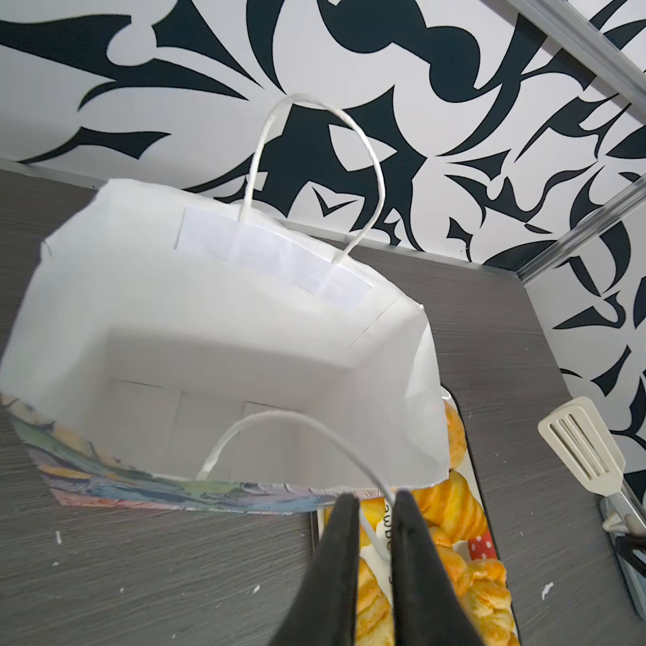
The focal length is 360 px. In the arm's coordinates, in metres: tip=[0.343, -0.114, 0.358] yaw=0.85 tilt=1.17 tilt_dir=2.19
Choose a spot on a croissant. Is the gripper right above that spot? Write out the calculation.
Croissant: pixel (450, 507)
Where the gripper would land: (369, 518)
Error right in the image ≈ 0.285 m
Error up in the image ≈ 0.073 m
Image right, in the arm's axes = (cos(yaw), sin(yaw)) = (cos(0.85), sin(0.85)) = (0.660, 0.751)
Image up, in the arm's axes = (-sin(yaw), cos(yaw)) = (-0.751, 0.660)
Move = error right × image right + error up × image up = 0.285 × (0.660, 0.751) + 0.073 × (-0.751, 0.660) = (0.133, 0.262) m
Target = tip + move = (0.343, -0.114) + (0.133, 0.262) = (0.476, 0.148) m
Distance to move = √(0.133² + 0.262²) = 0.294 m
Lined up (within 0.02 m)? 0.294 ≥ 0.02, so no
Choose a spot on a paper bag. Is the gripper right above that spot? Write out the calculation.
Paper bag: pixel (195, 317)
Where the gripper would land: (369, 518)
Error right in the image ≈ -0.058 m
Error up in the image ≈ 0.159 m
Image right, in the arm's axes = (cos(yaw), sin(yaw)) = (cos(0.85), sin(0.85)) = (0.660, 0.751)
Image up, in the arm's axes = (-sin(yaw), cos(yaw)) = (-0.751, 0.660)
Move = error right × image right + error up × image up = -0.058 × (0.660, 0.751) + 0.159 × (-0.751, 0.660) = (-0.158, 0.061) m
Target = tip + move = (0.343, -0.114) + (-0.158, 0.061) = (0.185, -0.053) m
Distance to move = √((-0.158)² + 0.061²) = 0.169 m
Lined up (within 0.02 m)? 0.169 ≥ 0.02, so no
